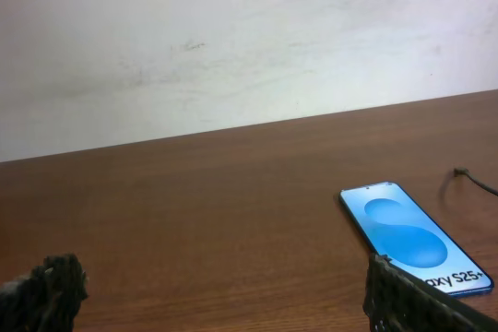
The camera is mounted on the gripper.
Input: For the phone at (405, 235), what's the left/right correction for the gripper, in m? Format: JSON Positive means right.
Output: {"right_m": 0.180}
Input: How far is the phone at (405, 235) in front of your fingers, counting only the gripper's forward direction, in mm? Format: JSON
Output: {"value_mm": 173}
